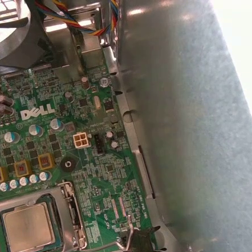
**Question:** Before I do anything, I need to know how wide the cpu @ (27, 228) is. I need it in cm. Round it.
**Answer:** 3

**Question:** Can you tell how far the green motherboard @ (43, 154) is from the camera (cm)? Round it.
**Answer:** 17

